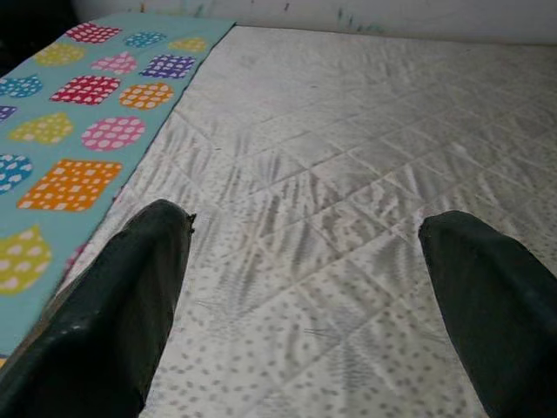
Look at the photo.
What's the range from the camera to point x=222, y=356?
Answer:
411 mm
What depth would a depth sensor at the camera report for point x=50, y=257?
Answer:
508 mm
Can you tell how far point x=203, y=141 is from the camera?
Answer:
728 mm
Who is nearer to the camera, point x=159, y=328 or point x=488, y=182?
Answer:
point x=159, y=328
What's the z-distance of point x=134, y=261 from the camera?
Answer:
68 mm
